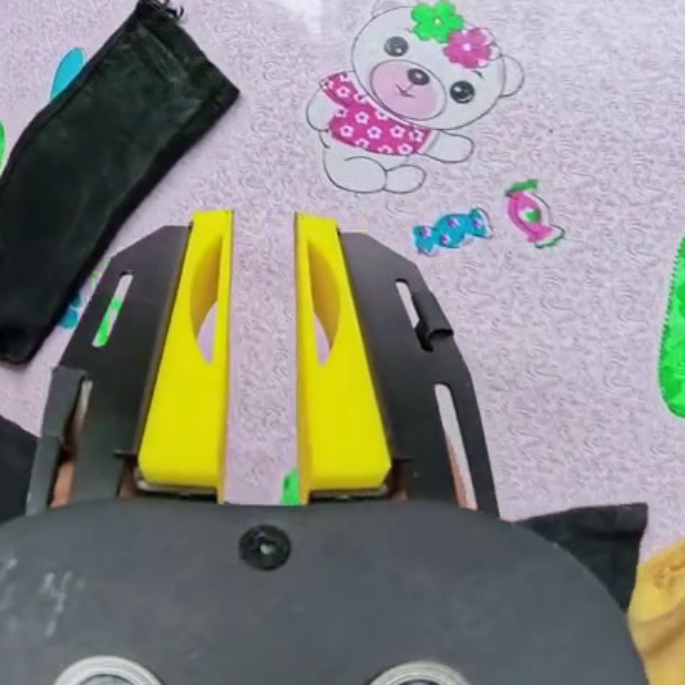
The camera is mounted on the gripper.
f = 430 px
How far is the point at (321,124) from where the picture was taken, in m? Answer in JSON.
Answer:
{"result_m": 0.269}
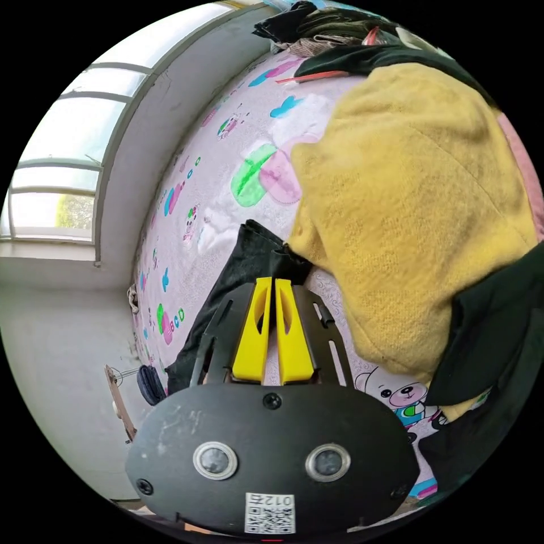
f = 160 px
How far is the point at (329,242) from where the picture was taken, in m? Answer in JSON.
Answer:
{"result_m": 0.141}
